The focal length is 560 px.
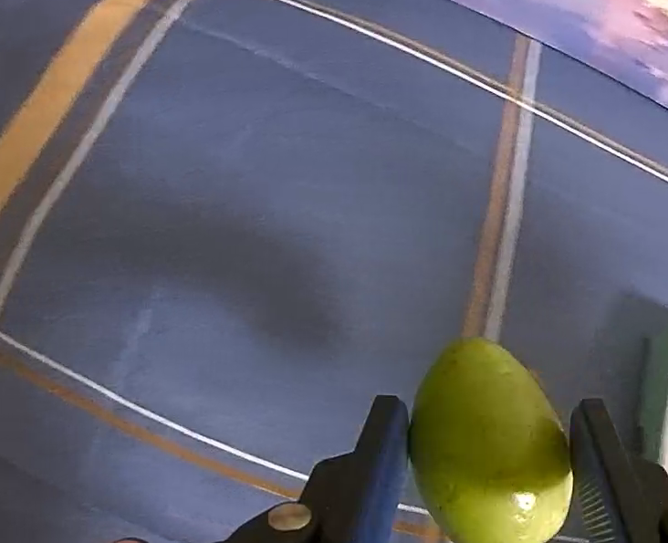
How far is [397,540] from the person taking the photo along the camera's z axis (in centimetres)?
19.2

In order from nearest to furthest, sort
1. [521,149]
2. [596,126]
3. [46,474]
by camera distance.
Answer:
[46,474] < [521,149] < [596,126]

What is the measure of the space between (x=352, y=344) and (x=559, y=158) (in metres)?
0.158

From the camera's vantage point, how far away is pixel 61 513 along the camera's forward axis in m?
0.173

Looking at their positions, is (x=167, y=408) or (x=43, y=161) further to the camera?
(x=43, y=161)

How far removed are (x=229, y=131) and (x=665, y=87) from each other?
11.29 inches

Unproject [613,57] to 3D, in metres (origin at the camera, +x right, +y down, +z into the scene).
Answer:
(0.178, -0.143, 0.316)

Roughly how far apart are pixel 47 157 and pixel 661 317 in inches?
12.13

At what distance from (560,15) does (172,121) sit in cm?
24.2

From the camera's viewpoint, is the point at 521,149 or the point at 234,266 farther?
the point at 521,149

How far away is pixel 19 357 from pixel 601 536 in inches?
7.92

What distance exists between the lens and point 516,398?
110mm

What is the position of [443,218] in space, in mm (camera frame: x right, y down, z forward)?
(49, -24, 251)

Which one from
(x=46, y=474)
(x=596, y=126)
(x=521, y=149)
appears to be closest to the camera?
(x=46, y=474)

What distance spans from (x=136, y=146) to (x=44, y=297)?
0.252ft

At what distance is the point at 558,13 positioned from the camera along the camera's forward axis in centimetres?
30.7

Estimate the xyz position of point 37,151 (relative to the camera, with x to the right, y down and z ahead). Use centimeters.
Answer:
(-13.7, -5.1, 22.5)

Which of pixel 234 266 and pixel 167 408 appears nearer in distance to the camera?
pixel 167 408

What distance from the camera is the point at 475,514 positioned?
0.103 meters

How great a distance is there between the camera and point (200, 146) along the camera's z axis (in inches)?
9.52

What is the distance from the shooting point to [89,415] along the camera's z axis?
0.621 feet

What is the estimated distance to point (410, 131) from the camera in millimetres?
268

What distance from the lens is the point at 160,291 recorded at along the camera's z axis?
21.3cm
